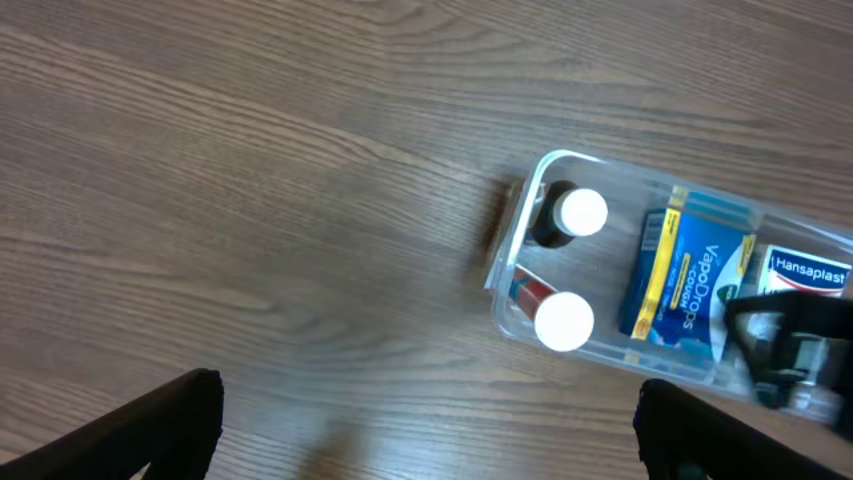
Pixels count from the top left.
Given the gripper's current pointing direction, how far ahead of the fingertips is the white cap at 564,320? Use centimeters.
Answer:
Approximately 13.2 cm.
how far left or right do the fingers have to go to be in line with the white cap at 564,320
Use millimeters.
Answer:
78 mm right.
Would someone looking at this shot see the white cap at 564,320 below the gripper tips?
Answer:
No.
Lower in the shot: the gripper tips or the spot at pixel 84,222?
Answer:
The gripper tips.
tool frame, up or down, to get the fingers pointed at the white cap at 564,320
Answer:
Down.
